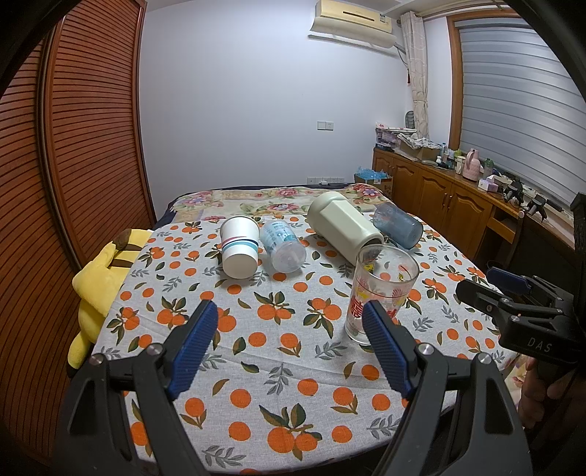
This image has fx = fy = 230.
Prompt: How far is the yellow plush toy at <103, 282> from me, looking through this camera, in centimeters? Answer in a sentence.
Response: In camera coordinates, the yellow plush toy at <103, 282> has a depth of 38.3 centimeters.

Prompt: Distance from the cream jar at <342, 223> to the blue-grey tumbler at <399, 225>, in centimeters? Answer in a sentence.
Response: A string stretched from the blue-grey tumbler at <399, 225> to the cream jar at <342, 223> would measure 13.9 centimeters.

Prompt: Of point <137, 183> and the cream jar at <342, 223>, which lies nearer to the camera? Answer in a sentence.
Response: Between point <137, 183> and the cream jar at <342, 223>, the one that comes first in depth is the cream jar at <342, 223>.

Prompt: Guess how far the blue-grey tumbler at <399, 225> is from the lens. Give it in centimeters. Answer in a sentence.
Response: From where the picture was taken, the blue-grey tumbler at <399, 225> is about 40.9 centimeters away.

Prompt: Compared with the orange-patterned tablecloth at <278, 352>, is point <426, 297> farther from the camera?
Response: yes

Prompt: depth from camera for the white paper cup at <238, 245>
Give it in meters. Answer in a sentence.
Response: The camera is separated from the white paper cup at <238, 245> by 0.316 meters.

